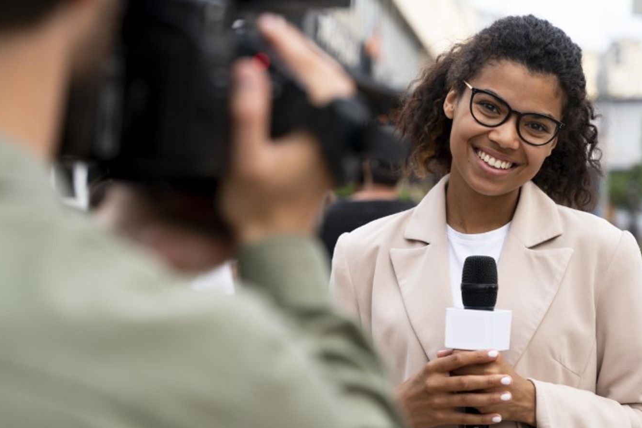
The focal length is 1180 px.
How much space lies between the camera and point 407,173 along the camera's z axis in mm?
3731

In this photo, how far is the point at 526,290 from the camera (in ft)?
9.80

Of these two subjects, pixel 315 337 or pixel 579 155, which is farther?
pixel 579 155

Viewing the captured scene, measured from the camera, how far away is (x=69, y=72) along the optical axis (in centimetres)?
103

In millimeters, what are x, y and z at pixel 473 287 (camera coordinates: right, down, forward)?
(371, 178, 2868)

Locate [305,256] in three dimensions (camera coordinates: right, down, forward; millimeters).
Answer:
(-16, 42, 1169)

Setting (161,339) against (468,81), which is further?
(468,81)

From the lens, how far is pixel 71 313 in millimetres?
898

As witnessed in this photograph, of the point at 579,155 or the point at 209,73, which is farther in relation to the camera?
the point at 579,155

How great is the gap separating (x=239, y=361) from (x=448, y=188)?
2.44 meters

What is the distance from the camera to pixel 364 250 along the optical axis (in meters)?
3.24

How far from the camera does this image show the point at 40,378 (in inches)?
34.8

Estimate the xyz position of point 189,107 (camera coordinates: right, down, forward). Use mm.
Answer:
(-121, -98, 1084)

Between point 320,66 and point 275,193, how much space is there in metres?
0.14

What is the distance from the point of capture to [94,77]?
1052 mm

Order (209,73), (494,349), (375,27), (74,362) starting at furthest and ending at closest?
1. (375,27)
2. (494,349)
3. (209,73)
4. (74,362)

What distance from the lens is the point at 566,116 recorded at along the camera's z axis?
3.23m

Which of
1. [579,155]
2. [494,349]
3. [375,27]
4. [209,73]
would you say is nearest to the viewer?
[209,73]

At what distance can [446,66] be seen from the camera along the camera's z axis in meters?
3.50

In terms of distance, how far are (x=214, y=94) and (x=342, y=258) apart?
2.18m

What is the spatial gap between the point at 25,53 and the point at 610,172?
56.8m

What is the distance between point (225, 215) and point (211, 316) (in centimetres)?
25

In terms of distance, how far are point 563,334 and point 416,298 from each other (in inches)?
15.3
